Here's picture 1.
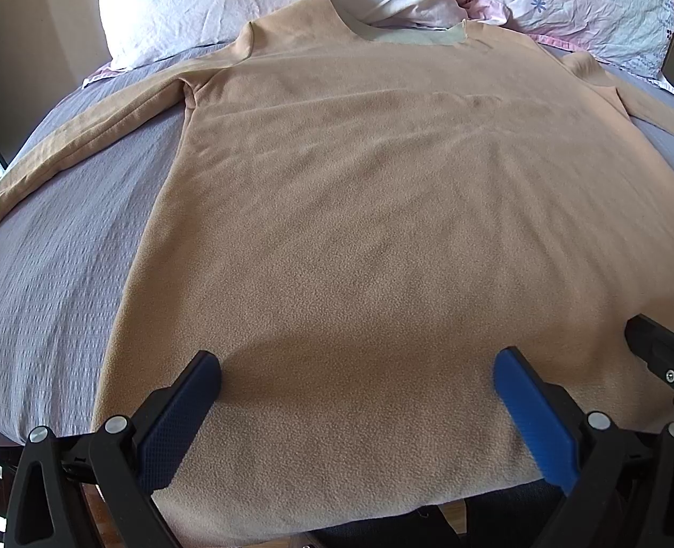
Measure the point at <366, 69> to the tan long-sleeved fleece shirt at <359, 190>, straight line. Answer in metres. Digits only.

0.151

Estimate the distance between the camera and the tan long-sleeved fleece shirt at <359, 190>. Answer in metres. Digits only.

0.159

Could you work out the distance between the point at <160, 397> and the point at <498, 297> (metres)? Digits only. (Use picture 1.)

0.129

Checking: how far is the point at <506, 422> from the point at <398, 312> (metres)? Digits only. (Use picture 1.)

0.060

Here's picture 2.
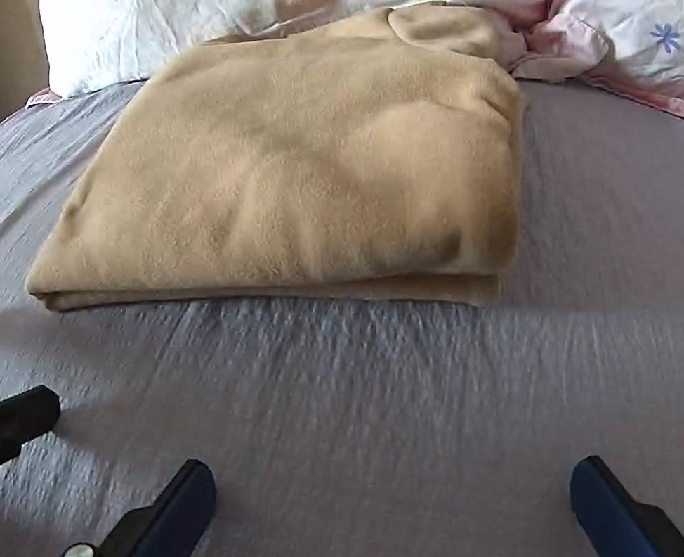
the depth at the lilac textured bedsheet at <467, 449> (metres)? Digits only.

0.140

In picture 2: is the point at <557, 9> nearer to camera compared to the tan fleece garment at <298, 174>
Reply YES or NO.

NO

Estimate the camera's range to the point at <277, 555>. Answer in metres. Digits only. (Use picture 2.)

0.126

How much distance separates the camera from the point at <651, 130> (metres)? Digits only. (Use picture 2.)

0.253

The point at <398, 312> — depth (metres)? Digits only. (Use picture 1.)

0.125

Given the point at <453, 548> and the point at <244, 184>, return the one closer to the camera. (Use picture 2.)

point at <453, 548>

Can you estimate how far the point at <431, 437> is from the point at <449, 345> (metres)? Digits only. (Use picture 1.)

0.036

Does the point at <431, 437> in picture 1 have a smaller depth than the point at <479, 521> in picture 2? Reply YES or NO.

YES

